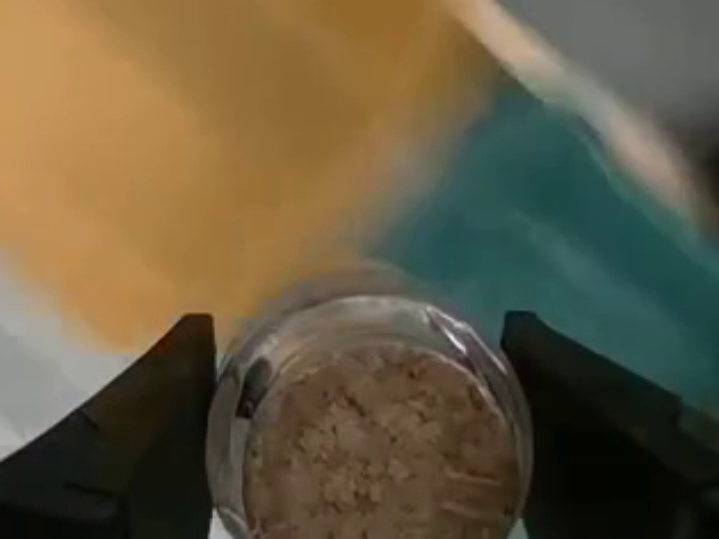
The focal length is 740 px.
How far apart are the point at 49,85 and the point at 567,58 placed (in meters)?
0.200

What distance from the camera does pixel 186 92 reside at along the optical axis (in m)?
0.270

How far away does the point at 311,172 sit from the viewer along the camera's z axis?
27.0cm

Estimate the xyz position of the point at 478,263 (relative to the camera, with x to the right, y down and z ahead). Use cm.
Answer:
(4.4, -0.3, 28.6)

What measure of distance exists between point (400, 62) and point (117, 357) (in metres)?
0.143

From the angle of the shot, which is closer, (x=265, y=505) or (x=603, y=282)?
(x=265, y=505)

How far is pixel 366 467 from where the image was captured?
92 millimetres

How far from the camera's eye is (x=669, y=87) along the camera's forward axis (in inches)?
11.69

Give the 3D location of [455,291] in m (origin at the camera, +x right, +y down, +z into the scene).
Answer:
(0.035, 0.008, 0.283)

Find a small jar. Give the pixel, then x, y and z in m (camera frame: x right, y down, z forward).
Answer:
(368, 446), at (0.001, 0.021, 0.092)

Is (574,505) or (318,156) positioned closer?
(574,505)

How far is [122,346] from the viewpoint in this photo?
26.0 cm

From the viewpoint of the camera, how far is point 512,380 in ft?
0.298

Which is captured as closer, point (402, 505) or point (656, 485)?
point (656, 485)

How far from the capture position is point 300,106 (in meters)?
0.275

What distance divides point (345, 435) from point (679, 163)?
0.797ft

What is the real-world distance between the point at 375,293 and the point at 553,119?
0.208m

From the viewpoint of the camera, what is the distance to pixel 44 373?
26.0 centimetres
